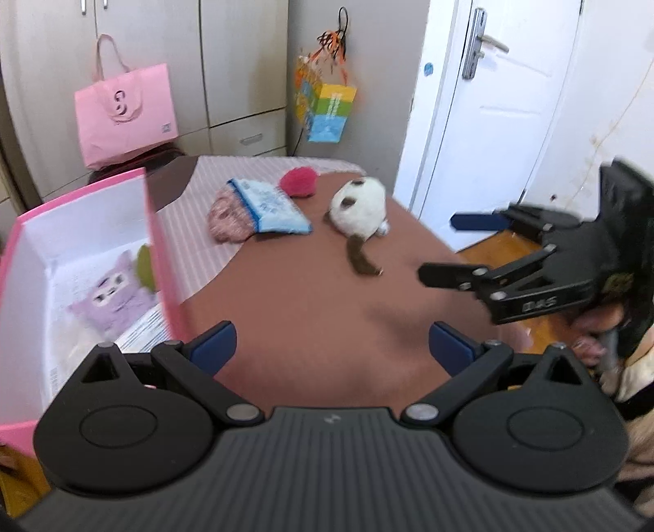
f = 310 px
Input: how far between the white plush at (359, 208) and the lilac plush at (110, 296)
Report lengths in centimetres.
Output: My estimate is 31.8 centimetres.
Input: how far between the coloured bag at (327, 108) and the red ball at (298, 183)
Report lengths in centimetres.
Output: My estimate is 46.5 centimetres.
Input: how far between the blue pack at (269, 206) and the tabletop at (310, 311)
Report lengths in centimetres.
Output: My estimate is 15.4 centimetres.
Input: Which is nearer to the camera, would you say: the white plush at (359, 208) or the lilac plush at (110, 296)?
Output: the lilac plush
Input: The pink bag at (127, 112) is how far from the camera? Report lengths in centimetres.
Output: The camera is 68.9 centimetres from the pink bag at (127, 112).
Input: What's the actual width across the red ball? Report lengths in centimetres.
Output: roughly 5.9 centimetres
